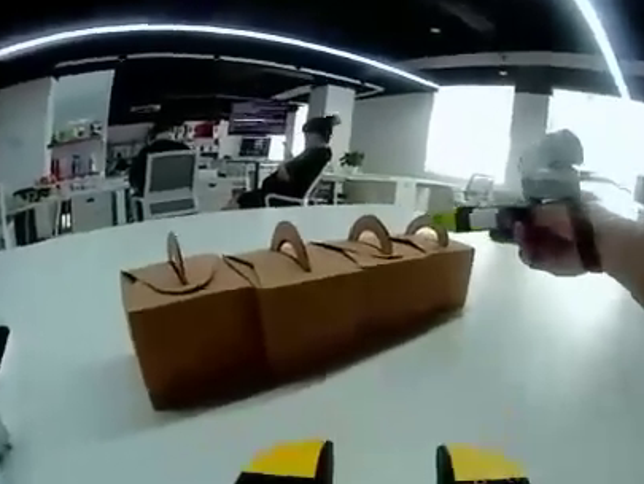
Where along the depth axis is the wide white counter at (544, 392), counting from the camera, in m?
0.231
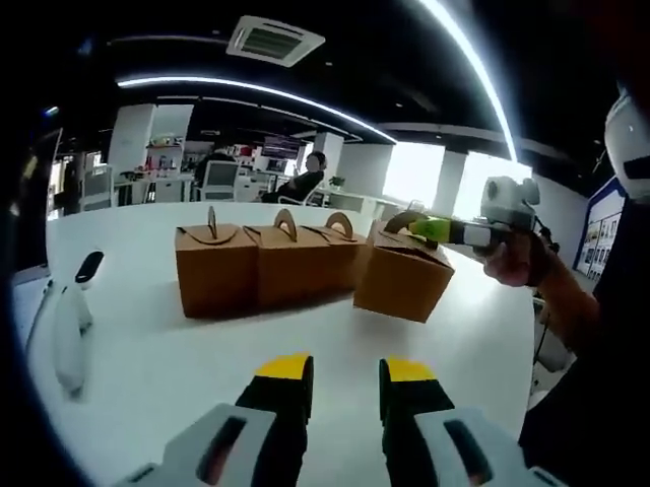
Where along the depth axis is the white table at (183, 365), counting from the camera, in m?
0.138
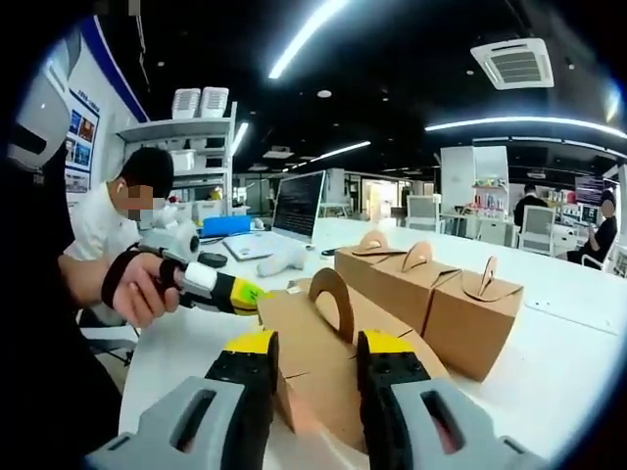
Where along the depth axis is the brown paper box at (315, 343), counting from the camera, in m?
0.114
